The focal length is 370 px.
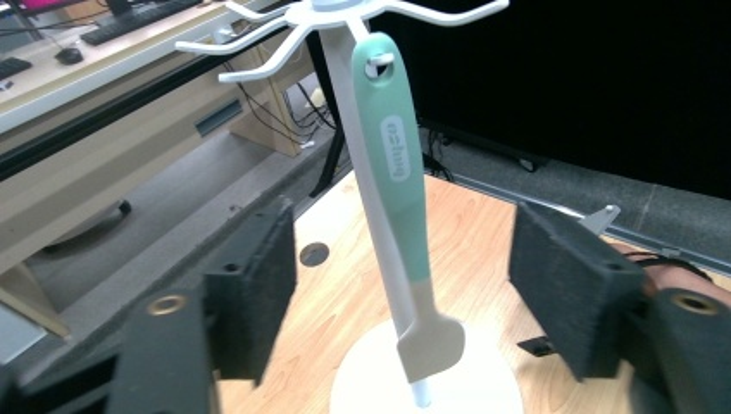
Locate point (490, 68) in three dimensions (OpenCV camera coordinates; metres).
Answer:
(0.450, -0.491, 1.321)

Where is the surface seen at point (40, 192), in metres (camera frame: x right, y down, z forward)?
(-1.021, -0.044, 1.168)

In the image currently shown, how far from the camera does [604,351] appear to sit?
0.233ft

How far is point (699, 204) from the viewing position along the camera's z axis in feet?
4.291

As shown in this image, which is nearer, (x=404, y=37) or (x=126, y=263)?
(x=404, y=37)

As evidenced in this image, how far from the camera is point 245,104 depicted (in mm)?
1620

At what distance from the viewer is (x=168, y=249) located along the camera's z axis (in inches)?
62.54

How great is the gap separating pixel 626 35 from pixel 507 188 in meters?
0.675

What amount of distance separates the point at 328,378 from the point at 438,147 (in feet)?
4.992

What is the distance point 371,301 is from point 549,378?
0.237 meters

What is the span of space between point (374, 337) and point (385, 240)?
0.307 metres

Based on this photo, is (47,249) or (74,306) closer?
(74,306)

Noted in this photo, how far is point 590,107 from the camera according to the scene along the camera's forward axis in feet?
3.957

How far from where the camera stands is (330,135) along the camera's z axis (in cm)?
201.9

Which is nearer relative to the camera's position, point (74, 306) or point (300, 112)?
point (74, 306)

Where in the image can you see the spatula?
(431, 340)

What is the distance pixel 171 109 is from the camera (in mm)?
1386

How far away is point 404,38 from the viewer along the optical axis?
144.2cm
